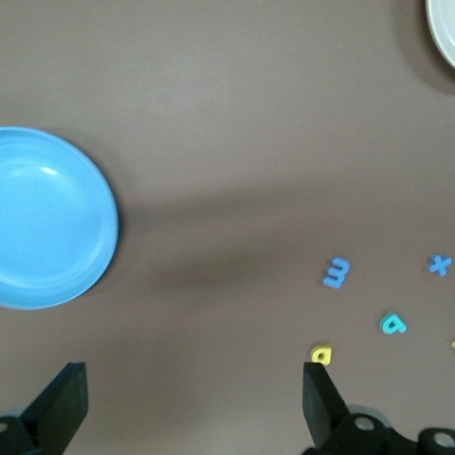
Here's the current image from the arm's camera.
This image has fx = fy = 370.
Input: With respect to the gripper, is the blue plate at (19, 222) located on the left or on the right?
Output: left
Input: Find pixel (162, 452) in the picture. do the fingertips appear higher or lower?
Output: higher
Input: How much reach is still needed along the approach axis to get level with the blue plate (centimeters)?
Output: 24.5 centimeters
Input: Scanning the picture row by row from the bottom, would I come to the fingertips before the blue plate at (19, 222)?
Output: yes
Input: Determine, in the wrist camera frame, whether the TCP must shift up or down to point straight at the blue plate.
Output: up
